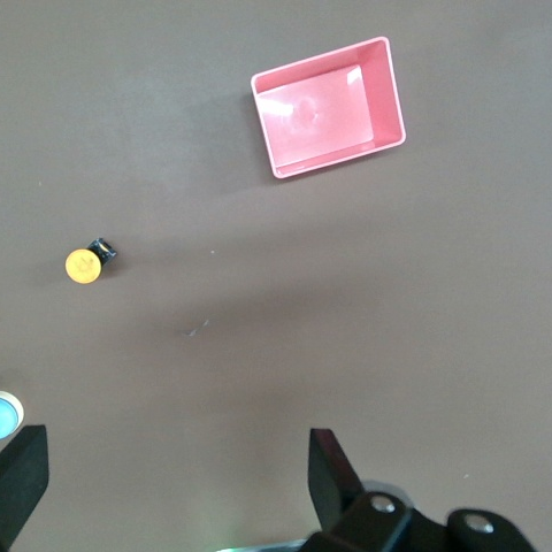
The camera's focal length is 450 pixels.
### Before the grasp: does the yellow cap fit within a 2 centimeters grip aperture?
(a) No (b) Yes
a

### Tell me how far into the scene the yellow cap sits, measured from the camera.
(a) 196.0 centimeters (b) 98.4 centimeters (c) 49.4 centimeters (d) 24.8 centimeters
c

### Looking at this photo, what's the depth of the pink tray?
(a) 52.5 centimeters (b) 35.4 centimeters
a

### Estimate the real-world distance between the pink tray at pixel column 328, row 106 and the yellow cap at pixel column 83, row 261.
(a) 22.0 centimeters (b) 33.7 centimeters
b

